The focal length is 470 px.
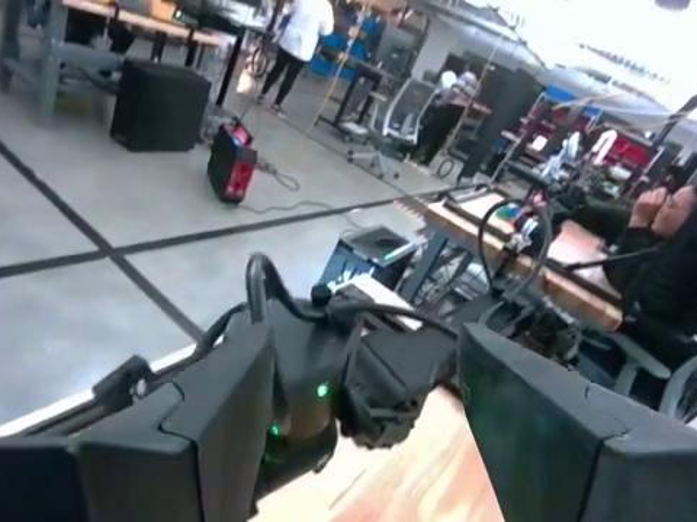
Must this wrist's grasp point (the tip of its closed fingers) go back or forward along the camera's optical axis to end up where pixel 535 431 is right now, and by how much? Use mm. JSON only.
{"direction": "back", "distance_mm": 36}

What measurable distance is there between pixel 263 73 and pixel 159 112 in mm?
1976

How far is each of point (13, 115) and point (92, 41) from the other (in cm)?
74.2

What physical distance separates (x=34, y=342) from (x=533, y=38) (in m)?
4.960

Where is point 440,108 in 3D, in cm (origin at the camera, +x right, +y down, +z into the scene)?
(101.1, -169.4, 526.2)

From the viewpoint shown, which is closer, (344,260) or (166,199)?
(344,260)

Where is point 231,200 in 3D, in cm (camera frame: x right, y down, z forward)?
(-84.2, -43.2, 334.7)

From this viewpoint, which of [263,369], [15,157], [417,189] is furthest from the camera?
[417,189]

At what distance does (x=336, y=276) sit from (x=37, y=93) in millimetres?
3092

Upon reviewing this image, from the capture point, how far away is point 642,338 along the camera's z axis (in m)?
1.707

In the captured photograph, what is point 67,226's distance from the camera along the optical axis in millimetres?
2294

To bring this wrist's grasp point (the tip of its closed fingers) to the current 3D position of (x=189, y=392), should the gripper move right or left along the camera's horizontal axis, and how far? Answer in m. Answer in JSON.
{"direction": "left", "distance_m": 0.029}

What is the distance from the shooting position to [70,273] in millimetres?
2012

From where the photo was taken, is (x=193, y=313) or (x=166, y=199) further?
(x=166, y=199)

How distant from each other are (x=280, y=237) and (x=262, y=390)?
3.180 metres

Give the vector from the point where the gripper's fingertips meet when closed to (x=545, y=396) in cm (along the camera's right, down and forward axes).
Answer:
(2.4, 0.0, -3.8)

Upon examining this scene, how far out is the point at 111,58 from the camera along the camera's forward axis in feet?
10.639

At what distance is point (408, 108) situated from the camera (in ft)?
17.743

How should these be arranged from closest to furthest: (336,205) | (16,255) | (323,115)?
(16,255), (336,205), (323,115)

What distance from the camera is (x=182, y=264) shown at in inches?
96.09

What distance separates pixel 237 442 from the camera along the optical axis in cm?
7.2

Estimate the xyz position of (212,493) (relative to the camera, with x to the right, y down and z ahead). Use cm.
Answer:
(-1.8, 3.1, 6.2)

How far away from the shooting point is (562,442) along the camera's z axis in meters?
0.067

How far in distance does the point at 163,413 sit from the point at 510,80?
5373 mm

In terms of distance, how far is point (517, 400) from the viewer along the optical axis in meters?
0.078

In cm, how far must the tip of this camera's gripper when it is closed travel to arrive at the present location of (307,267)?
291.5

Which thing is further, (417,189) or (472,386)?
(417,189)
